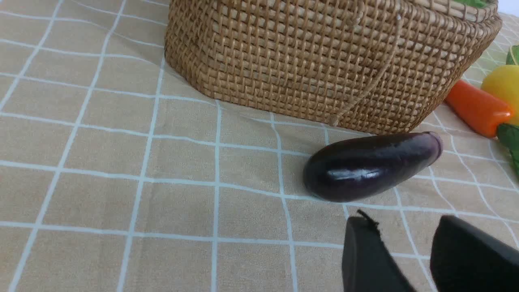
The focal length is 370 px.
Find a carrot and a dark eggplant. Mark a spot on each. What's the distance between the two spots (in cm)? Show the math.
Carrot: at (481, 110), depth ≈ 39.3 cm
Dark eggplant: at (359, 166), depth ≈ 25.8 cm
Gap in the image plane ≈ 17.5 cm
Depth gap = 39.3 - 25.8 = 13.5 cm
Straight-line distance = √(gap in the image plane² + depth gap²) = √(17.5² + 13.5²) = 22.1 cm
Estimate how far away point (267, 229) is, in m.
0.246
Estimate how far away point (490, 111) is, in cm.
38.6
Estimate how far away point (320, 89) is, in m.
0.290
